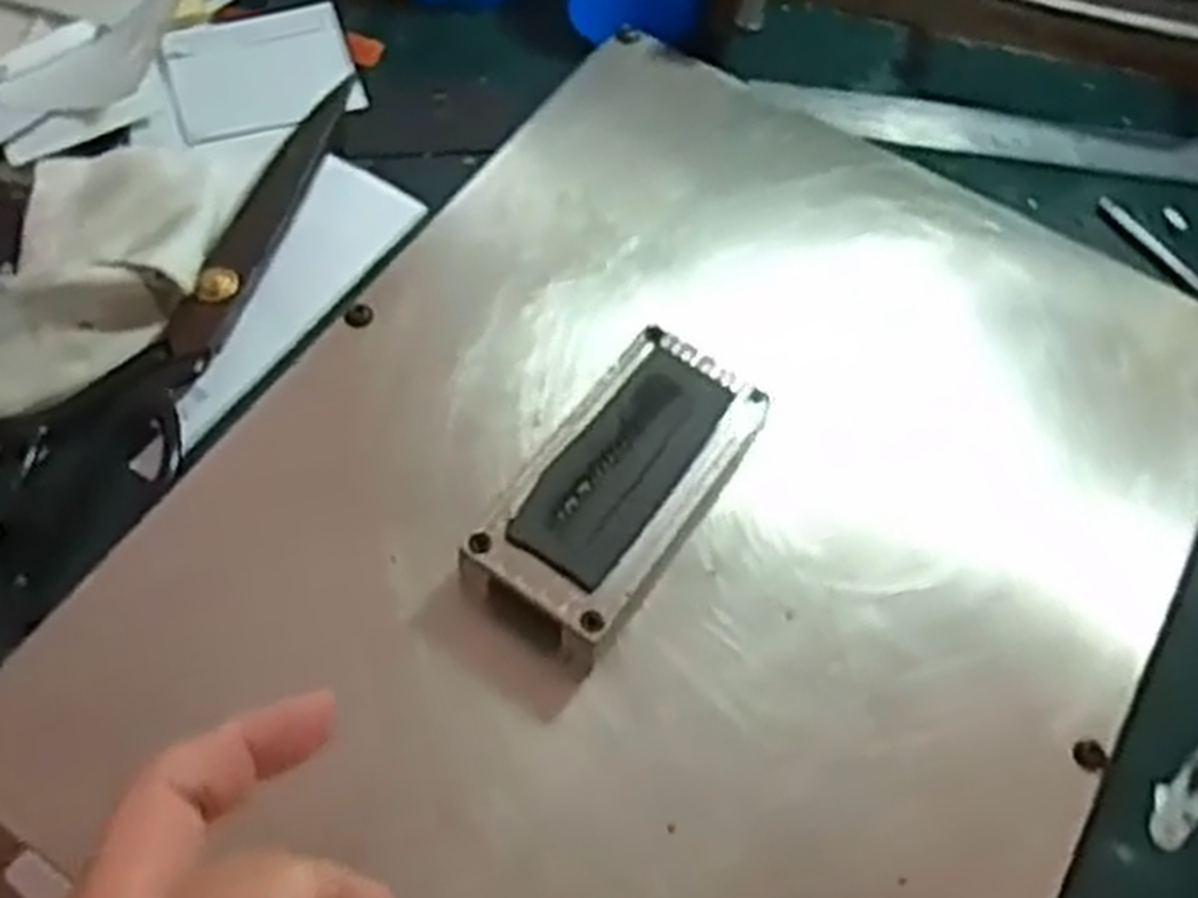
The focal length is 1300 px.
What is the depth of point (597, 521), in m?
0.410
